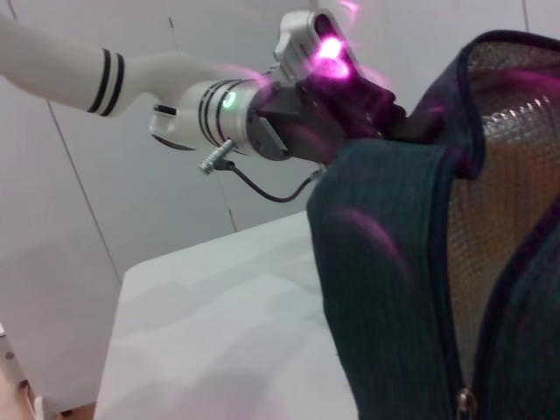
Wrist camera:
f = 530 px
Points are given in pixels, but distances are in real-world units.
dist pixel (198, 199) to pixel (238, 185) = 12 cm
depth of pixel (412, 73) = 95 cm
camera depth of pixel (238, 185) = 149 cm
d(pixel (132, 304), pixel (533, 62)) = 51 cm
